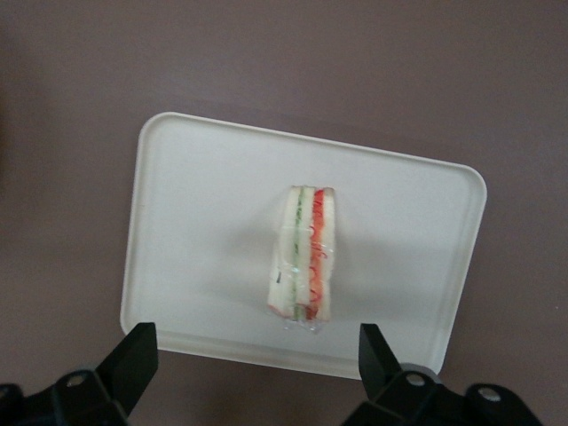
Q: Can you see the tray?
A: Yes
Q: How far off is pixel [232, 302] from whoever took this picture?
A: 39.4 cm
